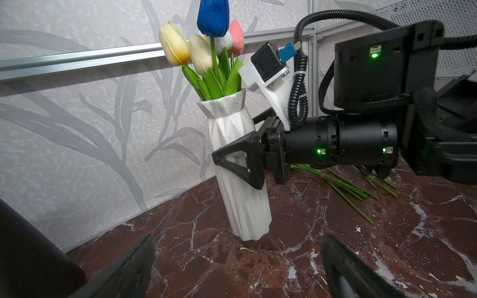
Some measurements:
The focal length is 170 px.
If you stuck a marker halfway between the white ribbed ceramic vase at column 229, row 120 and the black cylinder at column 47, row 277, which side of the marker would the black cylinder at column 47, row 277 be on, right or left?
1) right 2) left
2
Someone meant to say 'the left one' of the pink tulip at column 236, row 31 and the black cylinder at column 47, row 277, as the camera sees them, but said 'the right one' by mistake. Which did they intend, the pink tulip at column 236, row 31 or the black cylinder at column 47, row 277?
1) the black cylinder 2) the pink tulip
1
